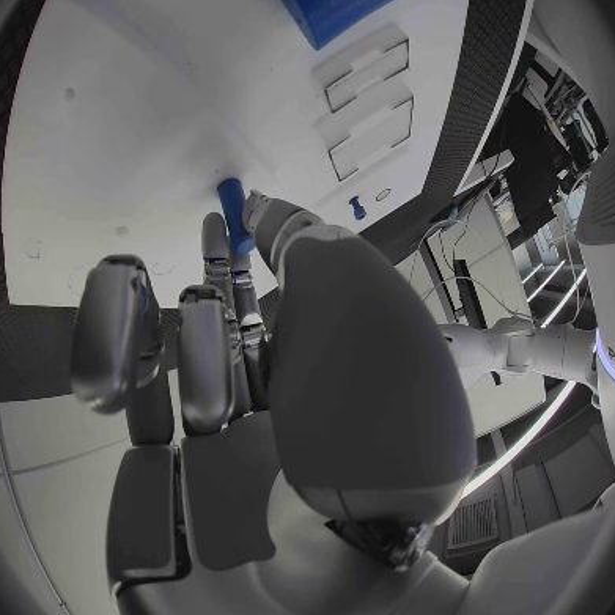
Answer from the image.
Along the camera's viewing axis, the spot at pixel column 277, row 109 is 10.1 cm out.
The distance of the spot at pixel column 324, row 57 from the small blue pin located at column 233, row 211 is about 9.3 cm.
Seen from the camera, the small blue pin located at column 233, row 211 lies at a depth of 12.6 cm.
Comparing the spot at pixel column 324, row 57 and the spot at pixel column 408, row 115, the smaller distance from the camera belongs to the spot at pixel column 324, row 57.
In camera coordinates, the spot at pixel column 203, row 79 has a depth of 6.7 cm.
The estimated depth of the spot at pixel column 269, row 82 from the camera is 8.4 cm.
